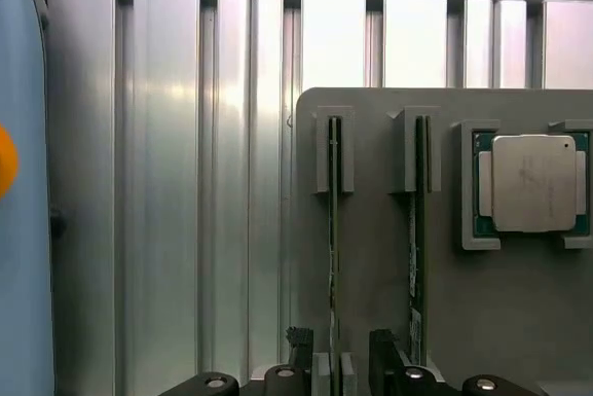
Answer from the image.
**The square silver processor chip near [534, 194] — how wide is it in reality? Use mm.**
Roughly 37 millimeters.

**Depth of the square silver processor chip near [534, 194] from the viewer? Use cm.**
It's 17.8 centimeters away.

